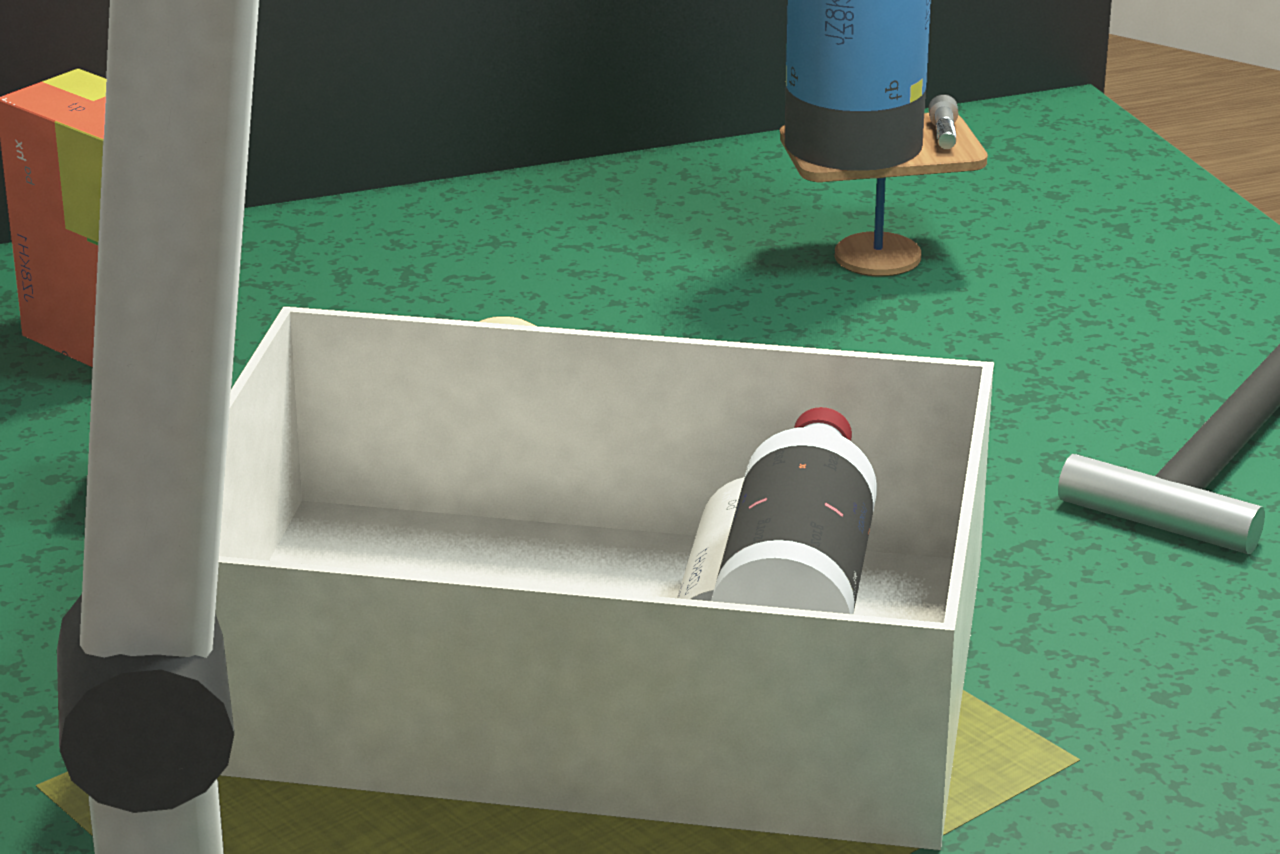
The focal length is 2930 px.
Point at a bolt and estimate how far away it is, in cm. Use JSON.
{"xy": [944, 119], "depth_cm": 185.9}
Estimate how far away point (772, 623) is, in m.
1.307
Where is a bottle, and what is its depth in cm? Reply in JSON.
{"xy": [801, 520], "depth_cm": 136.3}
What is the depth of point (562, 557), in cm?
157.2
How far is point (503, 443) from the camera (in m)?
1.585
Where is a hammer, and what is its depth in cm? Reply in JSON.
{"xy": [1187, 474], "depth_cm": 161.1}
